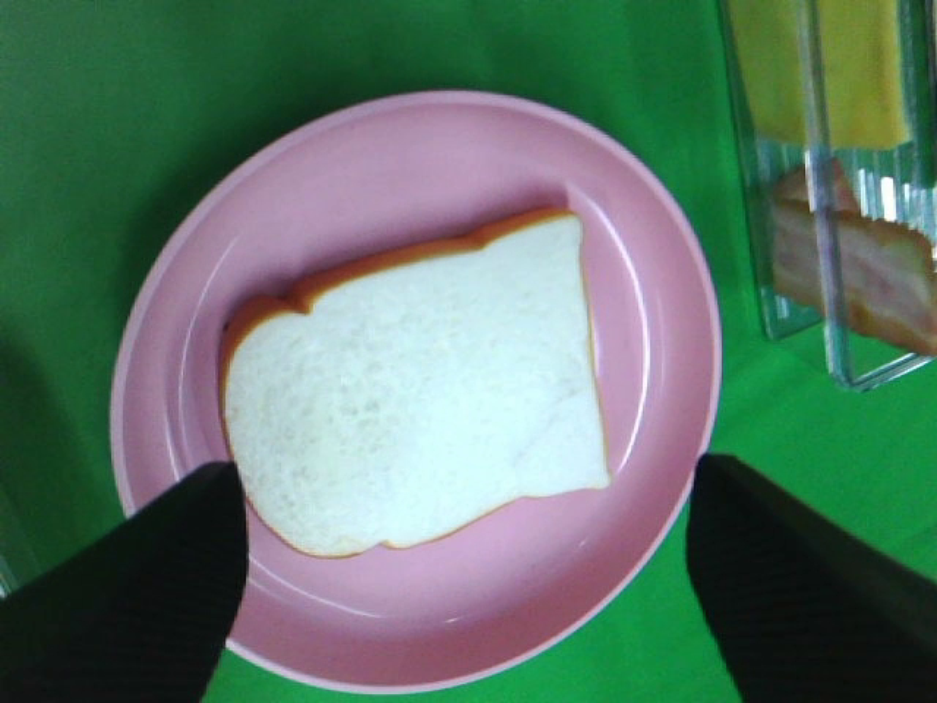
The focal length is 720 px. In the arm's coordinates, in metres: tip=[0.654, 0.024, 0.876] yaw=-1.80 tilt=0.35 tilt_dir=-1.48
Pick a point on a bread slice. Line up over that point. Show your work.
Bread slice: pixel (416, 394)
Spot straight below the gripper: (336, 327)
Offset right in the image: about 0.026 m
Offset up in the image: about -0.024 m
Image right, in the arm's axes = (cos(yaw), sin(yaw)) = (cos(-1.80), sin(-1.80)) = (-0.227, -0.974)
Image up, in the arm's axes = (-sin(yaw), cos(yaw)) = (0.974, -0.227)
Move = offset right * image right + offset up * image up = 0.026 * (-0.227, -0.974) + (-0.024) * (0.974, -0.227) = (-0.029, -0.020) m
New position = tip + move = (0.654, 0.024) + (-0.029, -0.020) = (0.625, 0.004) m
Length of the move = sqrt((-0.029)^2 + (-0.020)^2) = 0.035 m
Lined up to begin with (within 0.02 m)? 0.035 >= 0.02, so no
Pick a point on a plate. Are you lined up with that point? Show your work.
Plate: pixel (438, 160)
Spot straight below the gripper: (336, 327)
Offset right in the image: about 0.037 m
Offset up in the image: about 0.052 m
Image right, in the arm's axes = (cos(yaw), sin(yaw)) = (cos(-1.80), sin(-1.80)) = (-0.227, -0.974)
Image up, in the arm's axes = (-sin(yaw), cos(yaw)) = (0.974, -0.227)
Move = offset right * image right + offset up * image up = 0.037 * (-0.227, -0.974) + 0.052 * (0.974, -0.227) = (0.042, -0.048) m
New position = tip + move = (0.654, 0.024) + (0.042, -0.048) = (0.696, -0.024) m
Length of the move = sqrt(0.042^2 + (-0.048)^2) = 0.064 m
Lined up (within 0.02 m)? 0.064 >= 0.02, so no
